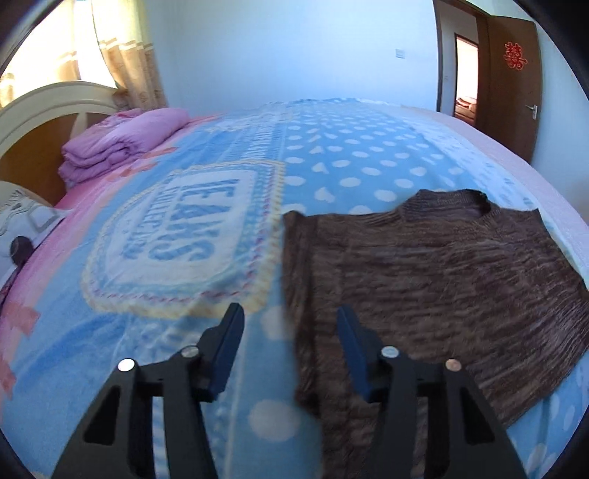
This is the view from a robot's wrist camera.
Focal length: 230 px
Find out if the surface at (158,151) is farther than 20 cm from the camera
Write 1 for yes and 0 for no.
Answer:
1
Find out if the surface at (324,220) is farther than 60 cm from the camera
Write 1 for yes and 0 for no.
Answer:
0
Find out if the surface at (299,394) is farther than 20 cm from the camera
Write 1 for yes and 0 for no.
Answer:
0
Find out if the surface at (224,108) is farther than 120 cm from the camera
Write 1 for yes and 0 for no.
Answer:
1
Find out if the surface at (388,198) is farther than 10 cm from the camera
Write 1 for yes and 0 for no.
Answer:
1
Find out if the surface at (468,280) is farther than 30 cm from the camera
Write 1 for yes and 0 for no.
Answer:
0
